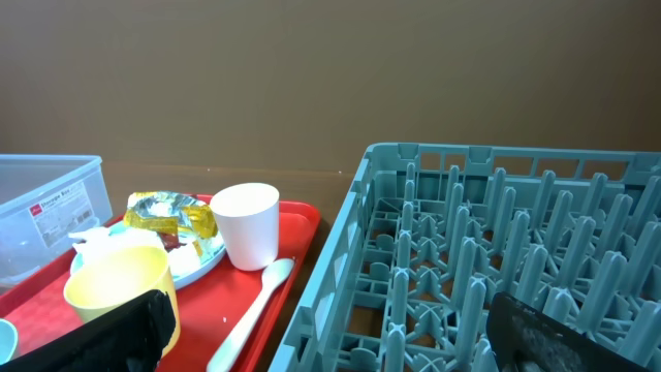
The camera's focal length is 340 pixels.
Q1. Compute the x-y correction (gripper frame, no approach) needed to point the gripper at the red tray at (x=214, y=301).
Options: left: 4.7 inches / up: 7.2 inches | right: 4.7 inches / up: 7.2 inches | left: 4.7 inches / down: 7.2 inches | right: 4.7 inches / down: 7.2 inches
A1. left: 4.7 inches / down: 7.2 inches

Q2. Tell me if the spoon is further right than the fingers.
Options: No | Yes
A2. No

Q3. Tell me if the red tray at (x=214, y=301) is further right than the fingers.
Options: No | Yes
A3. No

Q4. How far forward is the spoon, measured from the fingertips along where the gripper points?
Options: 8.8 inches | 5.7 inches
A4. 8.8 inches

